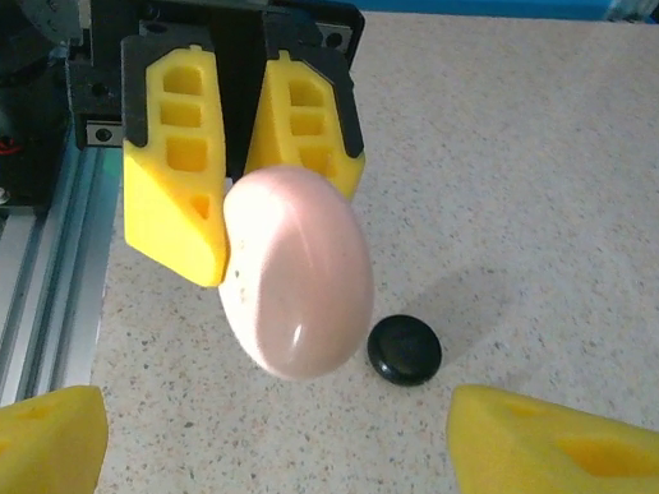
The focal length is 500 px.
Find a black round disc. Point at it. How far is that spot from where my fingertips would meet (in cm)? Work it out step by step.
Where the fingertips would meet: at (276, 410), depth ≈ 9.3 cm
Black round disc: at (404, 350), depth ≈ 32.5 cm
Forward = object depth - fingertip depth = 32.5 - 9.3 = 23.2 cm
Right of the fingertips ≈ 8.7 cm
Down from the fingertips ≈ 4.7 cm
Straight-line distance = √(forward² + right² + down²) = √(23.2² + 8.7² + 4.7²) = 25.2 cm
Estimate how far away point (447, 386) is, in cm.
33.3
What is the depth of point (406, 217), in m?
0.423
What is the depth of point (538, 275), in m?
0.396
